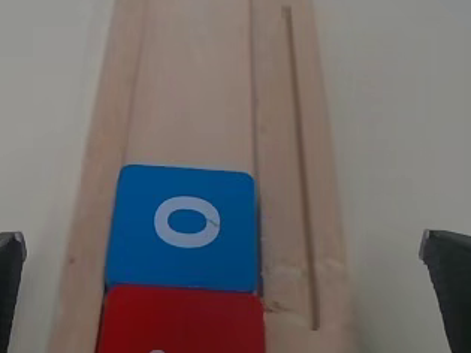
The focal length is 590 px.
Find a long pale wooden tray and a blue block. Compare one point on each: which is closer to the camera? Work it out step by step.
Long pale wooden tray: at (211, 83), depth ≈ 17.5 cm
Blue block: at (184, 223), depth ≈ 13.0 cm
Comparison: 13.0 < 17.5
Closer to the camera: blue block
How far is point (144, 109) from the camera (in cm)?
16.8
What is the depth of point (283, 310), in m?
0.127
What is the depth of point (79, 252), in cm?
13.5
